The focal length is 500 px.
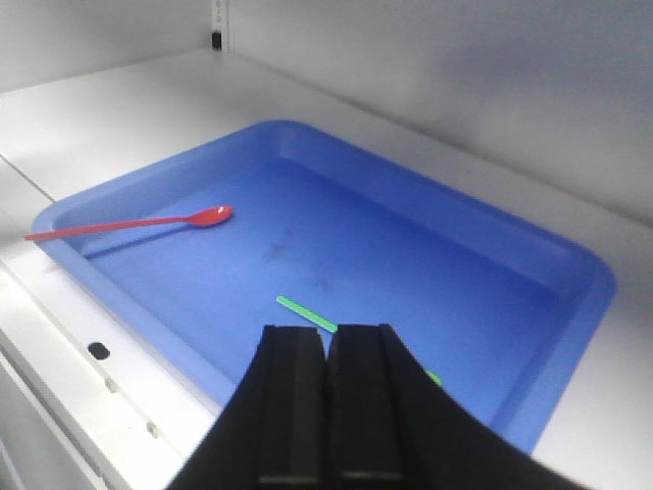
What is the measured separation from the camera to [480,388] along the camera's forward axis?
0.954 feet

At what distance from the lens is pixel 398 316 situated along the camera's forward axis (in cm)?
33.1

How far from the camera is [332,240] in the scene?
1.277ft

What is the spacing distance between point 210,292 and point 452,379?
162 mm

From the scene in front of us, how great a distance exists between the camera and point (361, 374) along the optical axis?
0.318 ft

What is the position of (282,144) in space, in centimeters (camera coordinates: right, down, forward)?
(-4.3, -8.2, 48.0)

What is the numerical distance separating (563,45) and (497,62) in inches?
2.42

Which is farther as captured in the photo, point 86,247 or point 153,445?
point 86,247

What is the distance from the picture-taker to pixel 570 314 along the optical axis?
0.314 m

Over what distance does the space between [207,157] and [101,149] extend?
0.126m

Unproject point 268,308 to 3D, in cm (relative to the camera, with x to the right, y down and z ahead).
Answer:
(-3.8, 5.1, 32.7)

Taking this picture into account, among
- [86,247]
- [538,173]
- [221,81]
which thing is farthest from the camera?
[221,81]

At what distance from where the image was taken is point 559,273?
0.360 m

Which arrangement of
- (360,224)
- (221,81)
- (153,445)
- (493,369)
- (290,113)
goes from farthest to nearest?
(221,81) > (290,113) > (360,224) > (493,369) > (153,445)

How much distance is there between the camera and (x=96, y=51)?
61.7 centimetres

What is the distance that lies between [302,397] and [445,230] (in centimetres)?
33.5

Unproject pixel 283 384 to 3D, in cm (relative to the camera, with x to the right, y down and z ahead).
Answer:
(-0.8, 2.8, 9.2)

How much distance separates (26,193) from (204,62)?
1.132ft

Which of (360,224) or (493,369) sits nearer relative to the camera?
(493,369)

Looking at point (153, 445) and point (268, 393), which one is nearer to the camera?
point (268, 393)

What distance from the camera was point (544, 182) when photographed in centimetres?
50.6

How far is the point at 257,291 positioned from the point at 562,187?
0.330 metres

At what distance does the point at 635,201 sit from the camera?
0.458 meters
